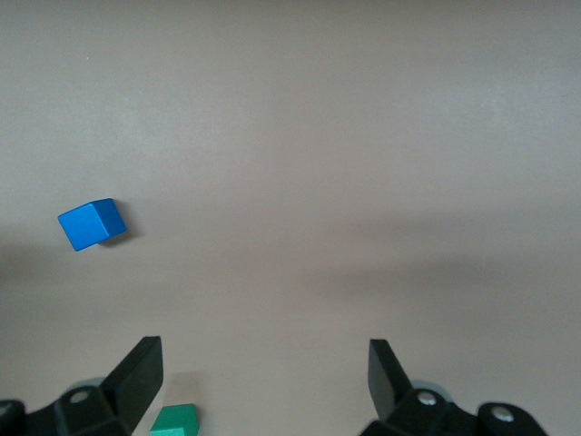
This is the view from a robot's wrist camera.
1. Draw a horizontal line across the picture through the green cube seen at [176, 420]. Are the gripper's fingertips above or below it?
above
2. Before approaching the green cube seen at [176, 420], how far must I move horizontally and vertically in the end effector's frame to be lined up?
0.152 m left, 0.264 m down
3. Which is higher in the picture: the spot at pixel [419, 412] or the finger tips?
the finger tips
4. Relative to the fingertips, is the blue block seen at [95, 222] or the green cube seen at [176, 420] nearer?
blue block
